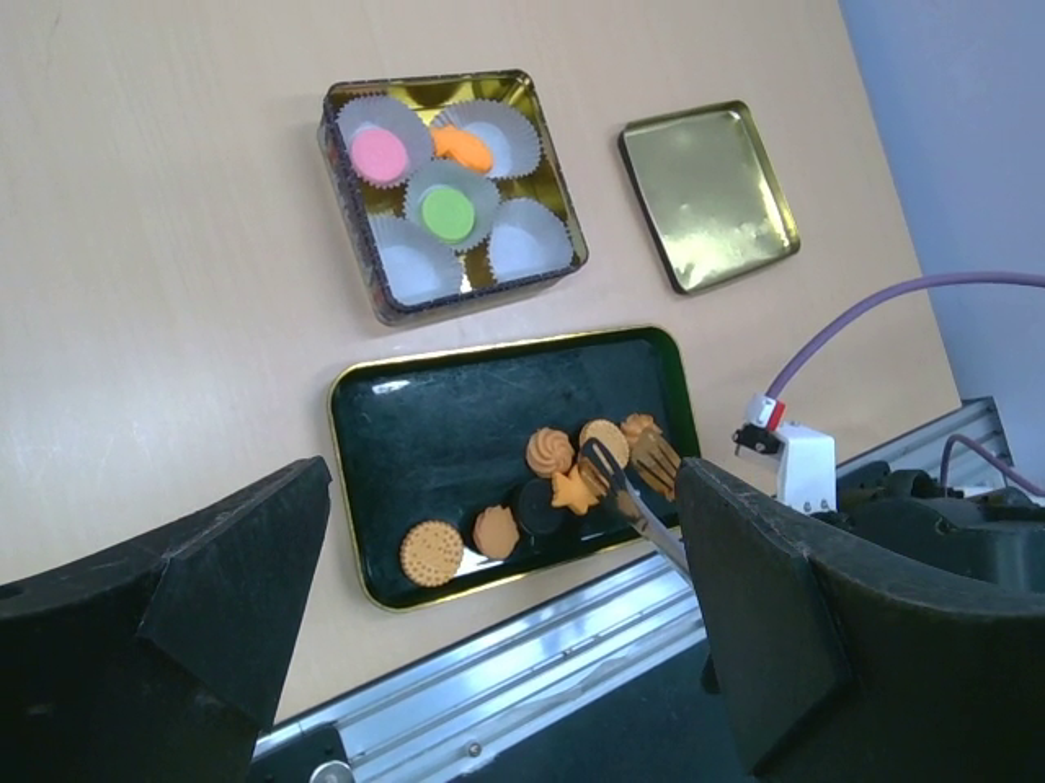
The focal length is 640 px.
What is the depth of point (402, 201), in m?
0.500
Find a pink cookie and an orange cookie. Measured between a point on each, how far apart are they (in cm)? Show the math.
Pink cookie: at (379, 155), depth ~ 49.3 cm
Orange cookie: at (433, 547), depth ~ 47.6 cm
Gap across the image ~ 30.2 cm
Depth gap = 49.3 - 47.6 = 1.7 cm
Straight-line distance = sqrt(gap across the image**2 + depth gap**2) = sqrt(30.2**2 + 1.7**2) = 30.2 cm
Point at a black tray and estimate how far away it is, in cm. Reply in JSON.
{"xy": [433, 431], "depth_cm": 49.8}
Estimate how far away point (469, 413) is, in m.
0.512
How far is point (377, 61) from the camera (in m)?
0.520
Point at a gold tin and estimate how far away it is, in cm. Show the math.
Pixel: (720, 219)
Edges: (679, 113), (740, 273)
Size in pixels = sqrt((740 - 679)**2 + (273 - 113)**2) = 171 px
Real size ~ 17.3 cm
Distance = focal length * real size / size in pixels = 640 * 17.3 / 171 = 64.7 cm
